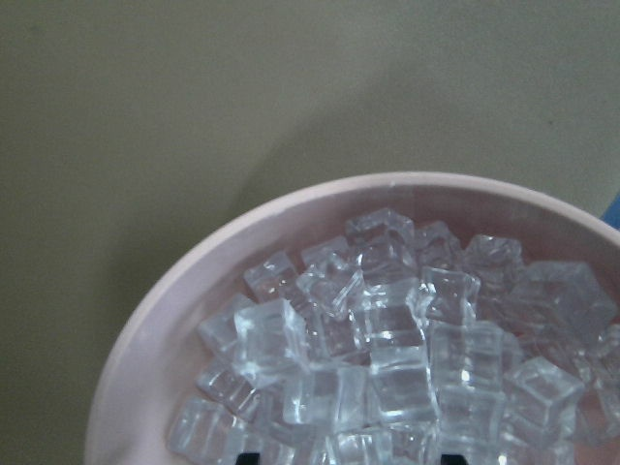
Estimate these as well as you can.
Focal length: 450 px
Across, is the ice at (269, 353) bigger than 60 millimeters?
no
